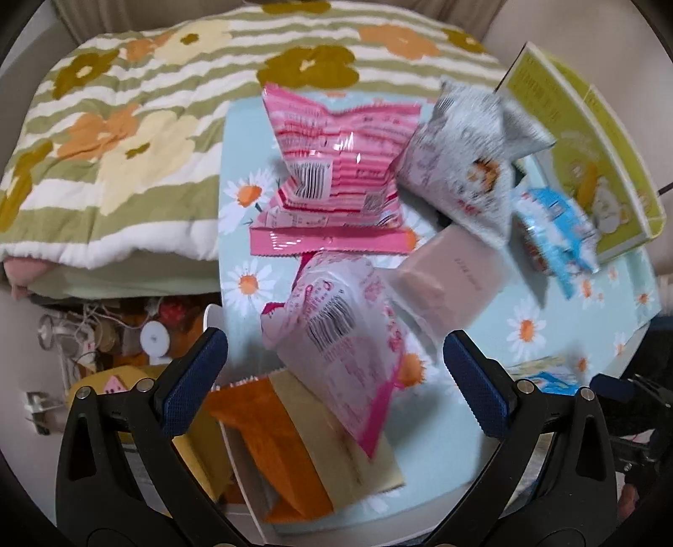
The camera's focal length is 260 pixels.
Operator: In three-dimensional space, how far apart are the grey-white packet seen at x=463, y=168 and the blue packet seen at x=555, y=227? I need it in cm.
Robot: About 11.2cm apart.
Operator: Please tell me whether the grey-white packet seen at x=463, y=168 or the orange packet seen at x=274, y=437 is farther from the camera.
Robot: It's the grey-white packet.
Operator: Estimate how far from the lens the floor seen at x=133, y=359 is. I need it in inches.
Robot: I'd estimate 26.9in.
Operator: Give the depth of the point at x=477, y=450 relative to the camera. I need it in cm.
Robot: Roughly 15.3cm.
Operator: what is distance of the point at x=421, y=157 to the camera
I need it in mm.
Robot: I'd say 169mm.
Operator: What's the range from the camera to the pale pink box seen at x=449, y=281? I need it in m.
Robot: It's about 0.163m away.
